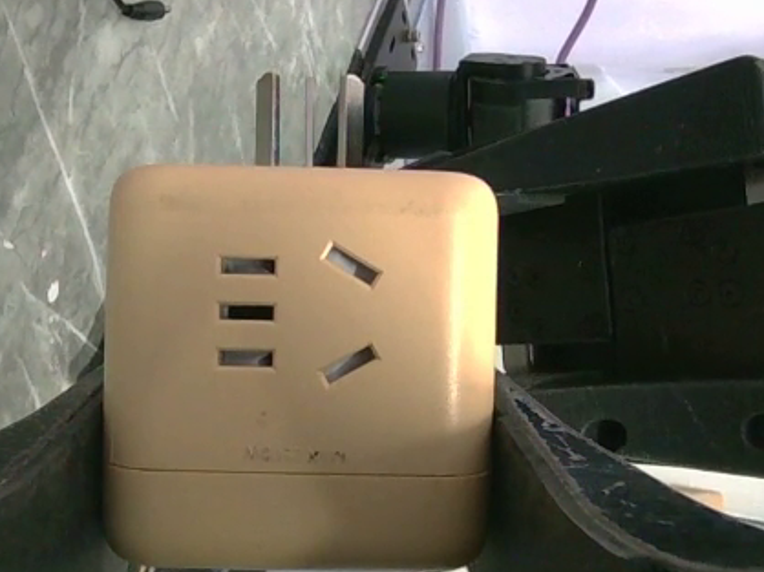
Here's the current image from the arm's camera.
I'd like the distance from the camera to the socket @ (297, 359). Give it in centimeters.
10.9 centimeters
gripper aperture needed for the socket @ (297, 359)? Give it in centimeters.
5.5 centimeters
